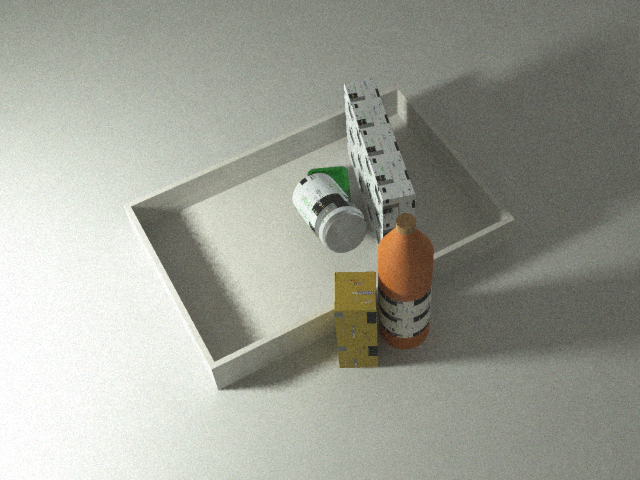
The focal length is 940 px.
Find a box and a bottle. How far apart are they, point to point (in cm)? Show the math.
Box: at (356, 319), depth ≈ 148.5 cm
Bottle: at (404, 284), depth ≈ 146.5 cm
Gap in the image plane ≈ 9.3 cm
Depth gap = 148.5 - 146.5 = 2.0 cm
Straight-line distance = √(gap in the image plane² + depth gap²) = √(9.3² + 2.0²) = 9.5 cm
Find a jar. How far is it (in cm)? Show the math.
Location: (329, 213)
Opposite edges: (310, 227), (349, 198)
Span in pixels = √((349 - 310)² + (227 - 198)²) = 49 px
Physical span ≈ 8.7 cm
Distance from the camera = focal length · physical span / span in pixels = 940 · 8.7 / 49 = 166.9 cm
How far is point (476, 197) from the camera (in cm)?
177.2
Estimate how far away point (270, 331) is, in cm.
166.5
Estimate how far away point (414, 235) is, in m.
1.418
